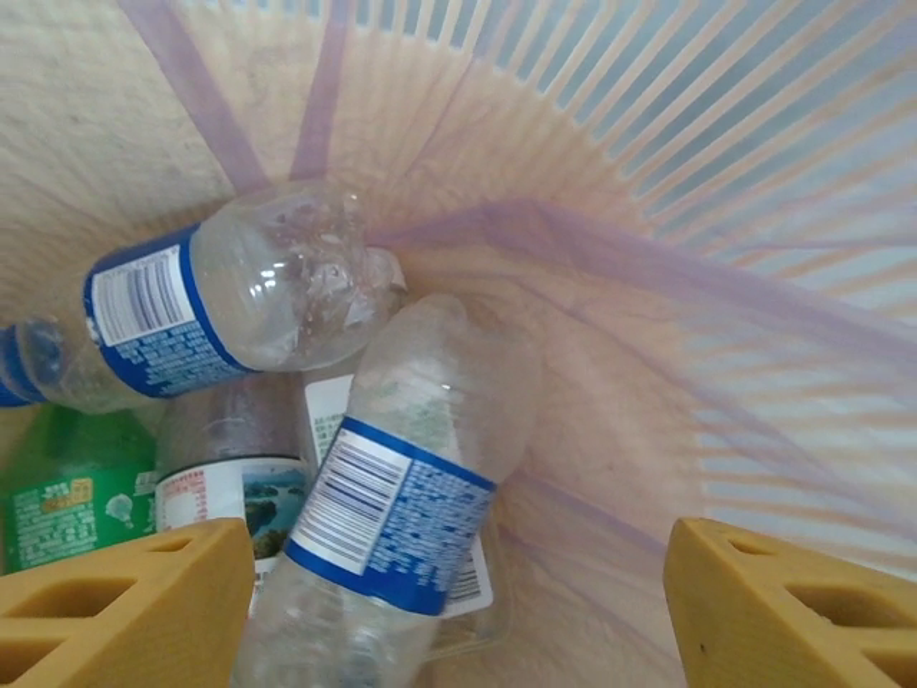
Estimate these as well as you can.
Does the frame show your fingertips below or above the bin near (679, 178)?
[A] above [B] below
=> B
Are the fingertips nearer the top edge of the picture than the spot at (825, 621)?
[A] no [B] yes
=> B
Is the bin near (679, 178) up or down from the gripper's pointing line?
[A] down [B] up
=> B
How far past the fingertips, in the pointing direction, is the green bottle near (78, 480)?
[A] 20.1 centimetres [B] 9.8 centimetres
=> B
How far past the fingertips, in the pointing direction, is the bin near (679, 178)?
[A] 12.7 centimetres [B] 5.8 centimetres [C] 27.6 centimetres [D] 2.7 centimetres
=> B
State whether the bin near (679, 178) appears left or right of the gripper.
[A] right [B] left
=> A
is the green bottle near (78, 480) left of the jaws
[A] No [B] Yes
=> B
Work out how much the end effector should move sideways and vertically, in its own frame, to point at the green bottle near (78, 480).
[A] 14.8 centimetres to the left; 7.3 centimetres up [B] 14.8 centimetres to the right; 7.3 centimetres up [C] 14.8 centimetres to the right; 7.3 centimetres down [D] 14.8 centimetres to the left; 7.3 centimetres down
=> D
